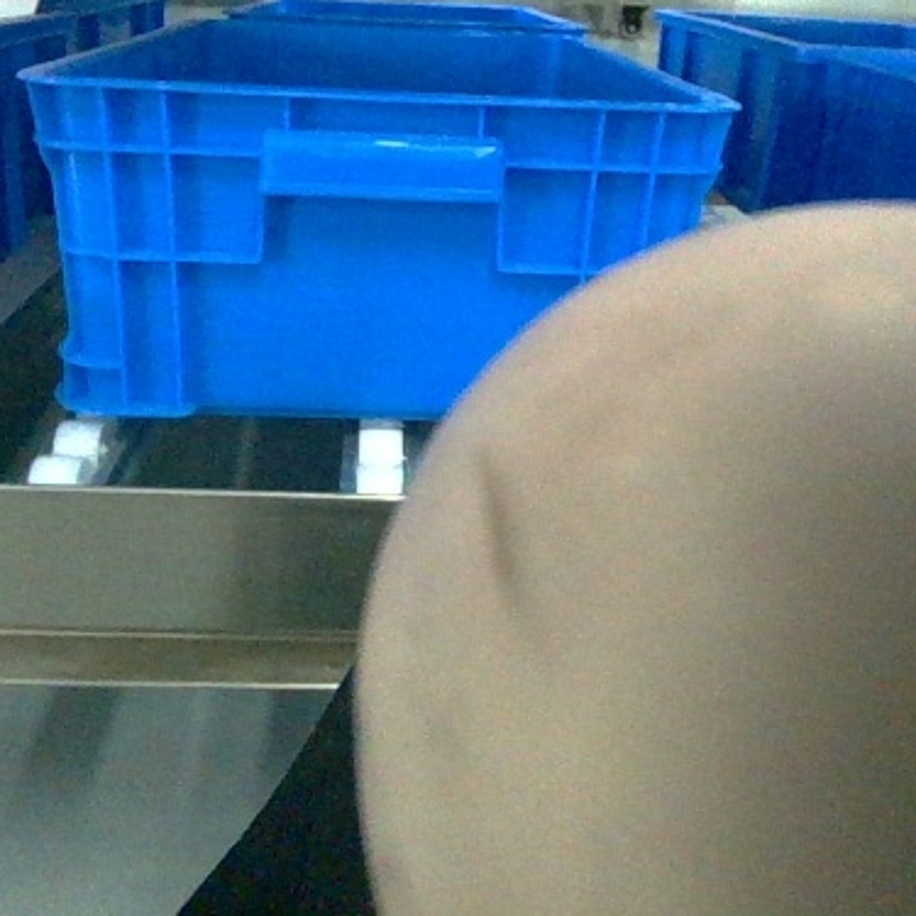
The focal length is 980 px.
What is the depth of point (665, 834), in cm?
6.2
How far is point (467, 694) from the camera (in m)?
0.074
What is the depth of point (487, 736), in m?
0.072
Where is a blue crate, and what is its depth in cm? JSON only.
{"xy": [313, 218], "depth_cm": 44.5}
